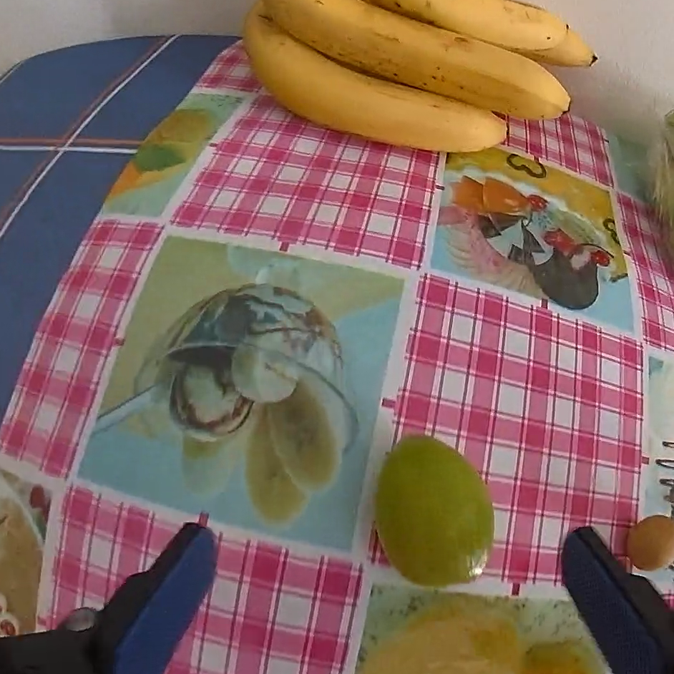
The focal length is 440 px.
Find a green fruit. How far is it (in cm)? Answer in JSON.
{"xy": [431, 499], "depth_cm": 12.9}
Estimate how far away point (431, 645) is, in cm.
14.4
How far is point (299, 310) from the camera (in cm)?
17.4
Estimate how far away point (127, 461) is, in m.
0.145
